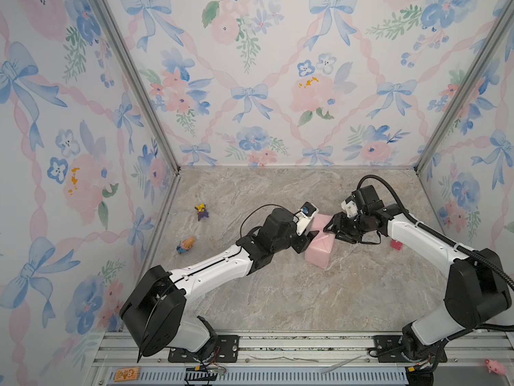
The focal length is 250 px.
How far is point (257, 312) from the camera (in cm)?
82.5
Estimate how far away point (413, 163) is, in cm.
128.7
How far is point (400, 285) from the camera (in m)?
0.88
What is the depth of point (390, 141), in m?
1.18
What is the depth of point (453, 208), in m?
1.05
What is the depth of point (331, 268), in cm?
92.5
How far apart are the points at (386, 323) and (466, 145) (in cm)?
72.5
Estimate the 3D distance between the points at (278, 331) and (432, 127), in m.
1.04
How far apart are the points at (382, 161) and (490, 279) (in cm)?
88.5
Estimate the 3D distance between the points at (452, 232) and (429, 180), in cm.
27.5
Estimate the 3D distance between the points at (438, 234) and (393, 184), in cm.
69.2
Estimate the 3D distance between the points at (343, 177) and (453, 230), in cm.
50.1
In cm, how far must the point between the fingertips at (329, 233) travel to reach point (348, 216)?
10.4
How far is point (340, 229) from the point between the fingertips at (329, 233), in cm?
11.2
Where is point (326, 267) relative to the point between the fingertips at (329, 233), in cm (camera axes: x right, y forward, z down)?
-0.6, 4.0, 13.1
